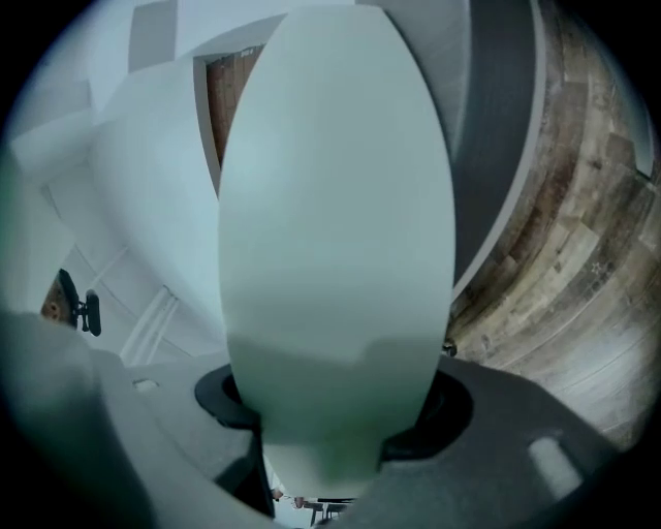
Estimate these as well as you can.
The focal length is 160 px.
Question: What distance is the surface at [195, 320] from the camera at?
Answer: about 189.0 cm

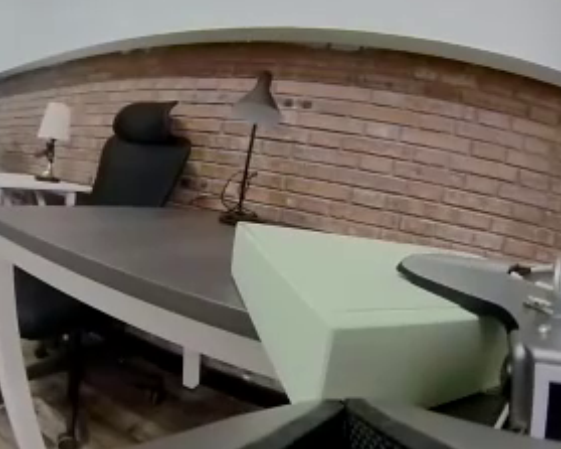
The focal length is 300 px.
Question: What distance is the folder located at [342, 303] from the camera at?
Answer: about 13.2 cm

